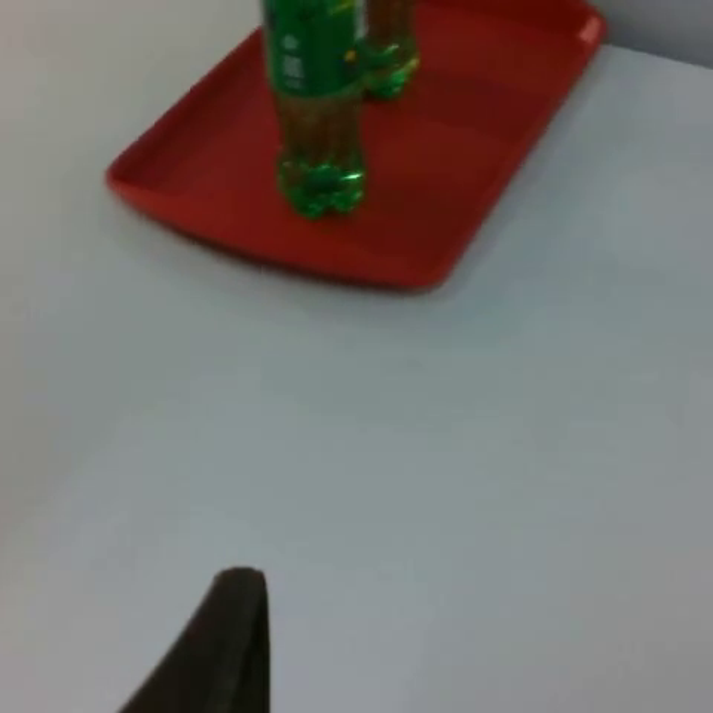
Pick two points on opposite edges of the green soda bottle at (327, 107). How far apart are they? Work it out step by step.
Actual size ≈ 5.1 cm
Endpoints: (276, 108), (359, 107)
Size in pixels = √((359 - 276)² + (108 - 107)²) = 83 px
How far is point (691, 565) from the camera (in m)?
0.43
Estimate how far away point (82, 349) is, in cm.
54.5
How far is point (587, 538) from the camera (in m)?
0.44
